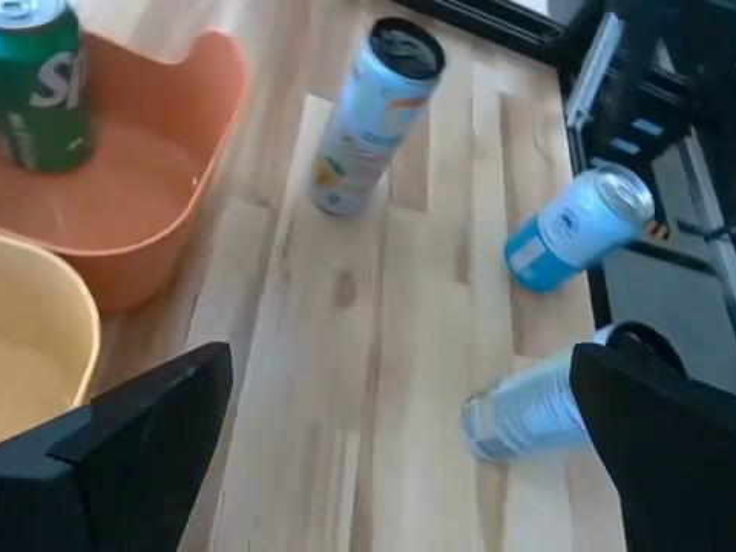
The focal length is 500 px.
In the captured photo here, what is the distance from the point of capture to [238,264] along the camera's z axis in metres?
0.380

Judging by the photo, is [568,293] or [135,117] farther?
[568,293]

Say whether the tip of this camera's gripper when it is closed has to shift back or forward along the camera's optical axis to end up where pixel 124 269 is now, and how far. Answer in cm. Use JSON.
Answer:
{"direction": "forward", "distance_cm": 14.3}

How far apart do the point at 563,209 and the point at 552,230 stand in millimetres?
20

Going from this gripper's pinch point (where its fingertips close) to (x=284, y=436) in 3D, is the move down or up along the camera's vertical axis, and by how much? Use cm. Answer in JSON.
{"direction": "down", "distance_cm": 8.9}

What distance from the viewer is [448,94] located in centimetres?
56.5

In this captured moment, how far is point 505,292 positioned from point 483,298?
0.026 metres

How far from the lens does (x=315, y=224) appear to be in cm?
42.2

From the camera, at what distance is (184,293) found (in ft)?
1.167

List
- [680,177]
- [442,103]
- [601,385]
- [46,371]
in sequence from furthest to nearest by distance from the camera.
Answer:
1. [680,177]
2. [442,103]
3. [46,371]
4. [601,385]

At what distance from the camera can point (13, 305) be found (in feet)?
0.837

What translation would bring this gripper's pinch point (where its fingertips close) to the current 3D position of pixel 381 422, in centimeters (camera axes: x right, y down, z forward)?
(0.0, 8.8, 25.5)

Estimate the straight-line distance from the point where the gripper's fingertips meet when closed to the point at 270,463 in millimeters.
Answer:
250

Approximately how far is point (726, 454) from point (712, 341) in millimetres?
2341

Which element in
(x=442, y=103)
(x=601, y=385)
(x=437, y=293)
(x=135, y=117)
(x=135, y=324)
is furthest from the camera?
(x=442, y=103)

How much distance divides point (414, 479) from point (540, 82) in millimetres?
526

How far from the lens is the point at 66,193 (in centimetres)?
35.4

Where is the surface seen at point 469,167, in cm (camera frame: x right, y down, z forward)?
(10.7, -11.3, 52.3)

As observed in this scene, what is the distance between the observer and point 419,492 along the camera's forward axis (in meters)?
0.351

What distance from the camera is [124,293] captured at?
29.2cm

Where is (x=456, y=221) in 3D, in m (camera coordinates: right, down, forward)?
(0.085, -0.052, 0.480)

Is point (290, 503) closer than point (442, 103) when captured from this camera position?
Yes

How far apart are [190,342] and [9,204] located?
0.156m

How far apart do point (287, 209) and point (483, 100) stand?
0.302 m

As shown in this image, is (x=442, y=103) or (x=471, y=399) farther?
(x=442, y=103)

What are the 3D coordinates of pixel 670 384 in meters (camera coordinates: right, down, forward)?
(0.051, 0.018, 0.083)

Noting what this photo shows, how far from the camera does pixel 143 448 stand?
0.070 metres
